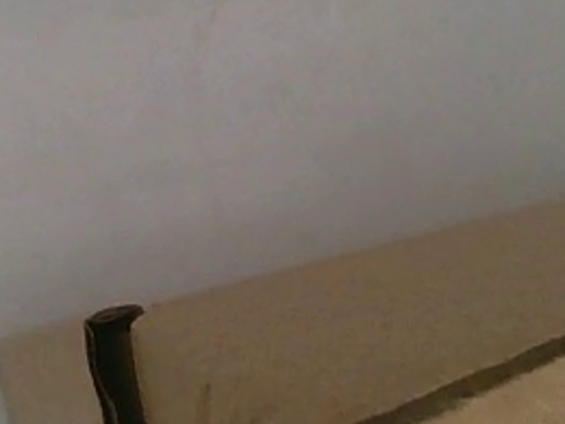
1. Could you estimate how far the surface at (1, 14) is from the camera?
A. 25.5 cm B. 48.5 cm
A
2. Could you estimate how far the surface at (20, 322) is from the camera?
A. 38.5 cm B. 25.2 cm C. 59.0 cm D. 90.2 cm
B
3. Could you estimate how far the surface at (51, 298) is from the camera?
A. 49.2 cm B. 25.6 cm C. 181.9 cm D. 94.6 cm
B
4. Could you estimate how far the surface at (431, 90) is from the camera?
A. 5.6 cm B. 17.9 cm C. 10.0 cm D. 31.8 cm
D
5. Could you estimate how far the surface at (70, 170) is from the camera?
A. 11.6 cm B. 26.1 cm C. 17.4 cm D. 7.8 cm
B
